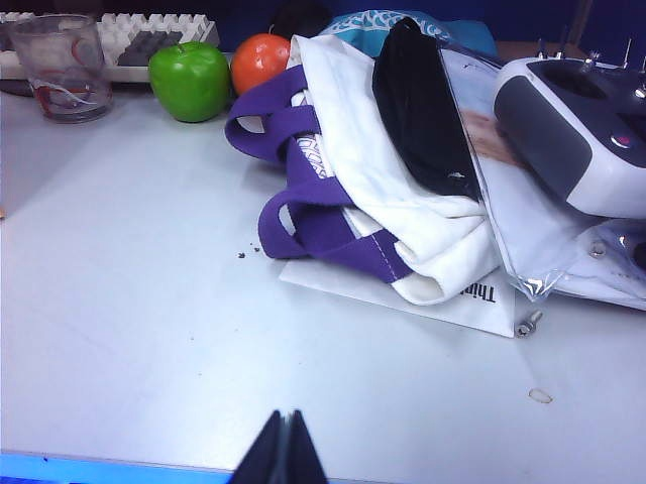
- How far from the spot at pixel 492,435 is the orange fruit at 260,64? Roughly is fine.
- I get 39 centimetres.
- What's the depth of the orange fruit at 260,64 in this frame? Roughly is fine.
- 46 centimetres or so.
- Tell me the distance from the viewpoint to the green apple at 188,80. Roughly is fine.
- Around 45 centimetres.
